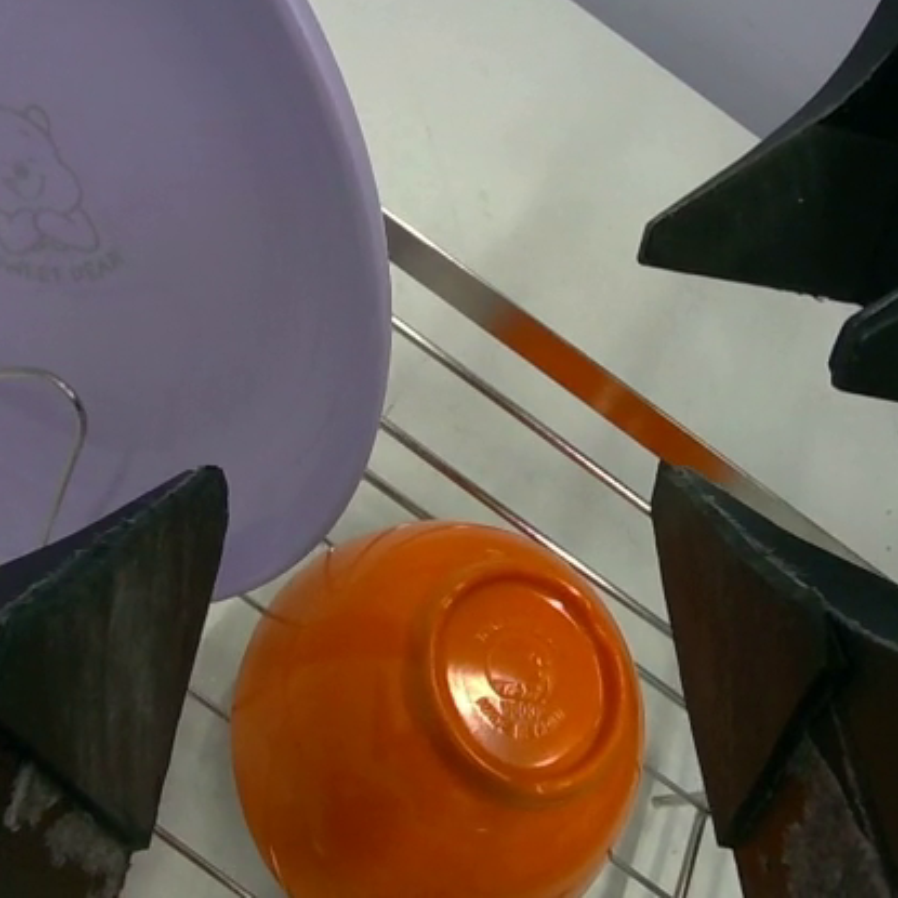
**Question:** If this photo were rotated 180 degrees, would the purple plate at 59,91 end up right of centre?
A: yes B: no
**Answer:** A

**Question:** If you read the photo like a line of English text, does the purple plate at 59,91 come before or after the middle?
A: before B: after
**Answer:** A

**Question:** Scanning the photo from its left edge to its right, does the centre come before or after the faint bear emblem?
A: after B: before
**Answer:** A

